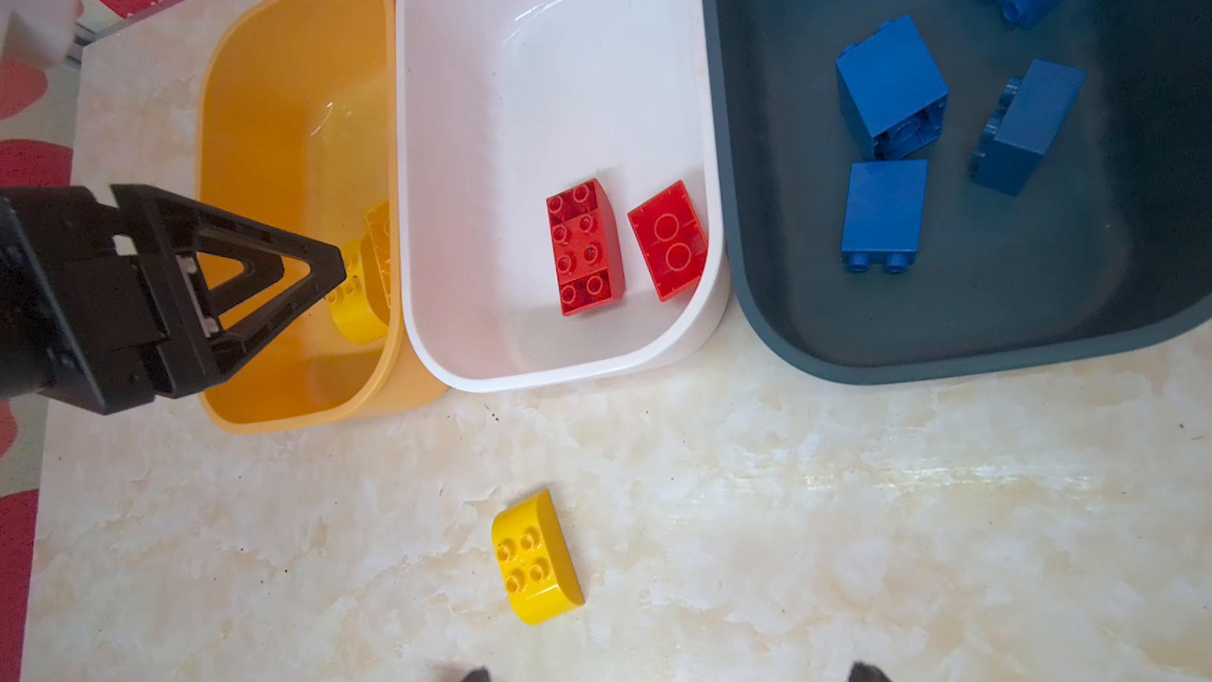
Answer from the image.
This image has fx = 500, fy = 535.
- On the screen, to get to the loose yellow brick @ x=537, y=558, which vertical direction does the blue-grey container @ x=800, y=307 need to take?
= down
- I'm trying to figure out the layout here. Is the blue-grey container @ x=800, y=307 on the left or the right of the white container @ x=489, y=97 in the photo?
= right
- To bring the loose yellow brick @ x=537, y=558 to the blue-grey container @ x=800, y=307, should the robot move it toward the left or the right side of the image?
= right
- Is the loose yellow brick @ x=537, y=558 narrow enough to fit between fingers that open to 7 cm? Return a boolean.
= true
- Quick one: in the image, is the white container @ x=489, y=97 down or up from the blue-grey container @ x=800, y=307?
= up
